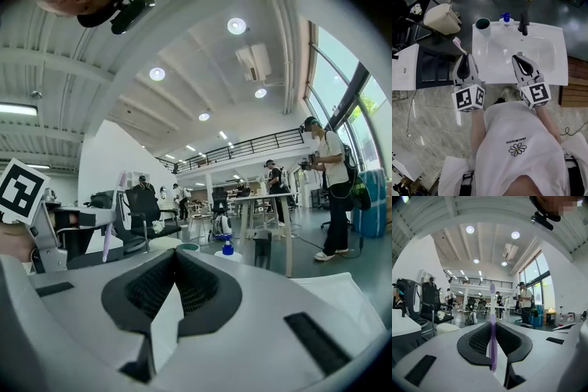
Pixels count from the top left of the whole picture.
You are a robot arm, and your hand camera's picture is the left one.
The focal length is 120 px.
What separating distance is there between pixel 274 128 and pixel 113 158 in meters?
6.592

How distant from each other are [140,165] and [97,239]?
131.79 inches

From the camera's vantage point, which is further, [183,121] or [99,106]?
[183,121]

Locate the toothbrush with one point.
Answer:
(106, 243)

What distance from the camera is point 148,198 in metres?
1.585

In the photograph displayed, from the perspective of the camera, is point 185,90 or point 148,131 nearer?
point 185,90

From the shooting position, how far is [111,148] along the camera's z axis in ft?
8.529

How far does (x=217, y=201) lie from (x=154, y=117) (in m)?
5.559

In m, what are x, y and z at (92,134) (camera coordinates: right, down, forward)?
(-2.150, -1.336, 1.688)

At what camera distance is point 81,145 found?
1.987 meters

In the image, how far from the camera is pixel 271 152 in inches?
181.74

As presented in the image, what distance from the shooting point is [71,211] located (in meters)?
0.104

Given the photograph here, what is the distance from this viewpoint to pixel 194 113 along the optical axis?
582.5 cm

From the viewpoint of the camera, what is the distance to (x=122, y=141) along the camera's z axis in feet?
9.768

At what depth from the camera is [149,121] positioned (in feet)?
18.371

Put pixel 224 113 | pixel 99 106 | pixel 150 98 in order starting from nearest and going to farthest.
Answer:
pixel 99 106 → pixel 150 98 → pixel 224 113

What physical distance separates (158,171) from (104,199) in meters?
2.881

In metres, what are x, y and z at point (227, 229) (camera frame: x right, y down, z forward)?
(0.551, 0.594, 2.003)
